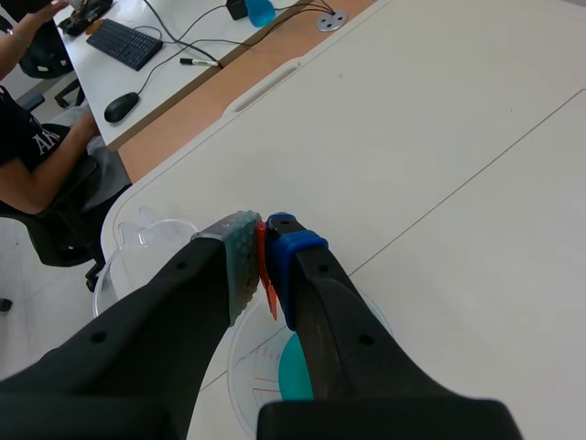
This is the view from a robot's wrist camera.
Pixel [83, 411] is 10 in above the tabletop.
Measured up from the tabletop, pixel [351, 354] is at 9 in.
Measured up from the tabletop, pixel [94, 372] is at 9 in.
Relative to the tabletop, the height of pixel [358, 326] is 8 in.
